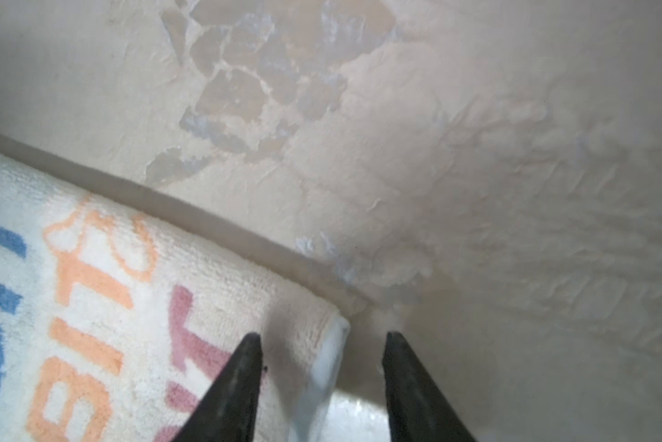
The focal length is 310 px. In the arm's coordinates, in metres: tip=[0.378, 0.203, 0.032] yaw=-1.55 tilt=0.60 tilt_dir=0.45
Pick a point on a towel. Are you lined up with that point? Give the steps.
Towel: pixel (72, 317)
Where the gripper would land if lowered straight down: (322, 352)
Error right in the picture ~ -0.109 m
Error up in the picture ~ -0.001 m
Picture right, in the arm's axes = (cos(yaw), sin(yaw)) = (cos(-1.55), sin(-1.55)) = (0.021, -1.000)
Picture up, in the arm's axes = (-sin(yaw), cos(yaw)) = (1.000, 0.021)
Move = error right * picture right + error up * picture up = -0.109 * (0.021, -1.000) + (-0.001) * (1.000, 0.021) = (-0.003, 0.109) m
New position = tip + move = (0.378, 0.203) + (-0.003, 0.109) = (0.375, 0.312) m
Length of the move = sqrt((-0.003)**2 + 0.109**2) = 0.109 m
Lined up (within 0.02 m)? 0.109 >= 0.02, so no
